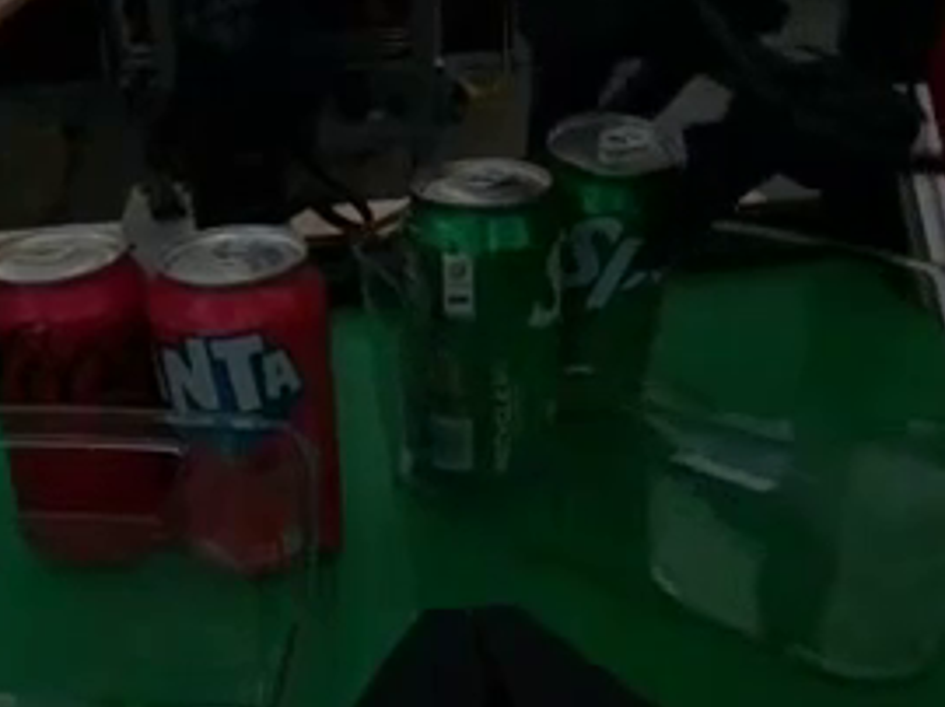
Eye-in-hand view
To get to the green can at pixel x=614, y=159, what vertical direction in the photo does the red soda can at pixel x=61, y=330 need to move in?
=> Up.
In the photo, is the red soda can at pixel x=61, y=330 further right or further left than the green can at pixel x=614, y=159?
=> Left.
Check this for me: is the red soda can at pixel x=61, y=330 wider than 1 inch?
=> Yes.
